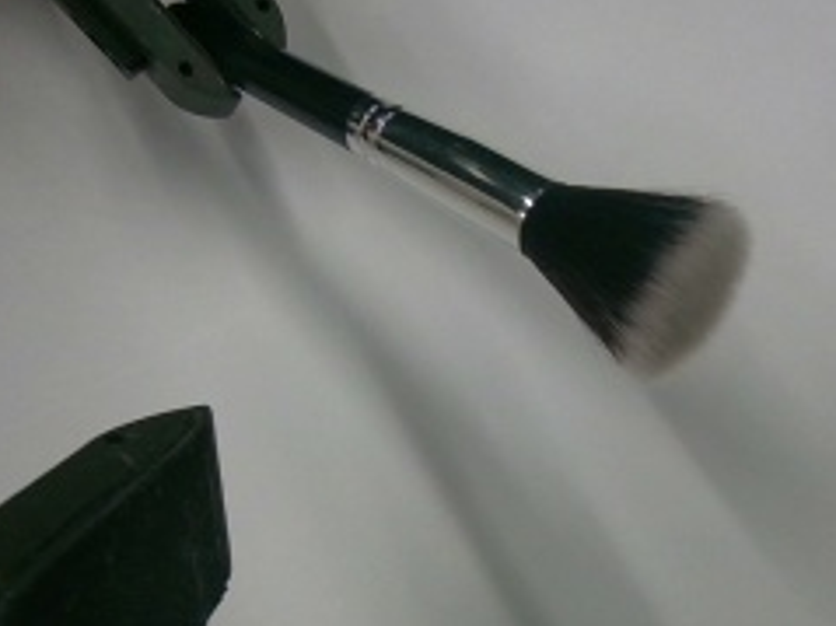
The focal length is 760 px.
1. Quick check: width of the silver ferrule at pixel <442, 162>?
1.1 cm.
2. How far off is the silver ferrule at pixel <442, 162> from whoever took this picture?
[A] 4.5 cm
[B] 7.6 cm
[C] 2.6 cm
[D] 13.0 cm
[D]
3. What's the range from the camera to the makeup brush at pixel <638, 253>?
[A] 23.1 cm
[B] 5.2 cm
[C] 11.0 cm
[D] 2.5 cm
[C]
